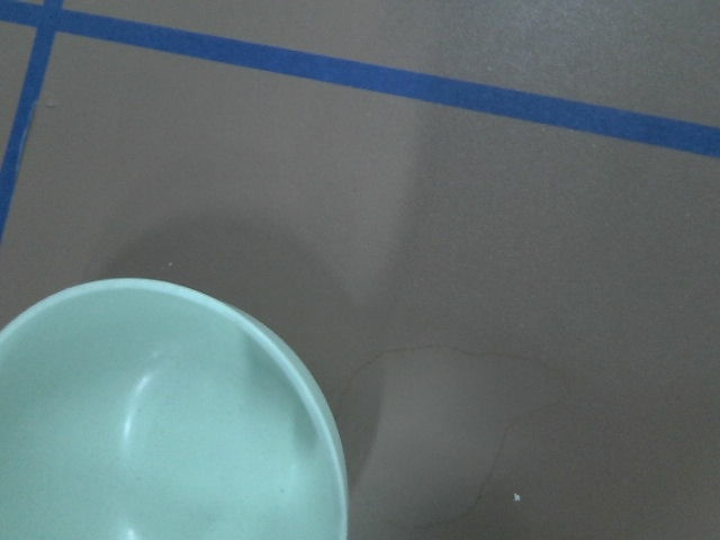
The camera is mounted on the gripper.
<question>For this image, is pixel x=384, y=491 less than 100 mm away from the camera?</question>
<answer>no</answer>
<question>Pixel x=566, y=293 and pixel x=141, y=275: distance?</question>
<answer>169 mm</answer>
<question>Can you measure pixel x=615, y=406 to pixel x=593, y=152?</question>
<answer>91 mm</answer>
